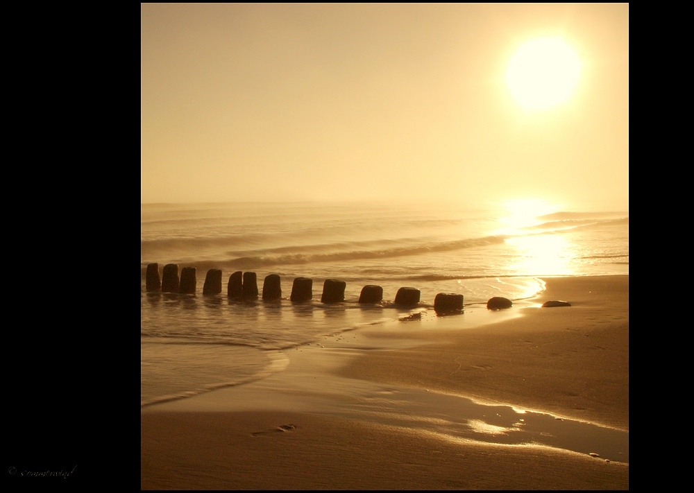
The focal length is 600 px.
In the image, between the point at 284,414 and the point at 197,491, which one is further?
the point at 284,414

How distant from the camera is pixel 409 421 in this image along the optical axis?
4492 mm

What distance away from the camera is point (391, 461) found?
3.65m

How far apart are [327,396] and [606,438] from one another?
7.29ft

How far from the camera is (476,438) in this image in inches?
161

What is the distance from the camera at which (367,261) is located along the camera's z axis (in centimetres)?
2214

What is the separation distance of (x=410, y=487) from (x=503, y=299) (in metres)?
8.25

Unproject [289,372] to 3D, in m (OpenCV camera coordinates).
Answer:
(-0.59, 1.30, 6.17)

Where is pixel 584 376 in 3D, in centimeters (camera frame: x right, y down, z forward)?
(223, 123, 566)

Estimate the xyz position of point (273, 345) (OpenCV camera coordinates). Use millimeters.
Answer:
(-944, 1279, 7742)

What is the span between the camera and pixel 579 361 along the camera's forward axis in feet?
20.4

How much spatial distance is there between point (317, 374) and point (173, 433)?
6.93 ft

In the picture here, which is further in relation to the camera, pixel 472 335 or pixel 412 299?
pixel 412 299

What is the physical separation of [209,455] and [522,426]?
7.30 ft

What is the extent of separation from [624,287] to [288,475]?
38.1ft

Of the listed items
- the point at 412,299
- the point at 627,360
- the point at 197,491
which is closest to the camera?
the point at 197,491

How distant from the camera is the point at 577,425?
4.42 meters

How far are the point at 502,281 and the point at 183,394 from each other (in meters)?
12.0

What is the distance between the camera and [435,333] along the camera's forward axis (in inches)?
328

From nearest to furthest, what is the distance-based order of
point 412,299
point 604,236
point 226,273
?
point 412,299, point 226,273, point 604,236

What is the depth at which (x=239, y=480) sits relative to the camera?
3.36 m

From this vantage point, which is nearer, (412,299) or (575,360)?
(575,360)

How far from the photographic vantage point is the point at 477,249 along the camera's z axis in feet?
88.3
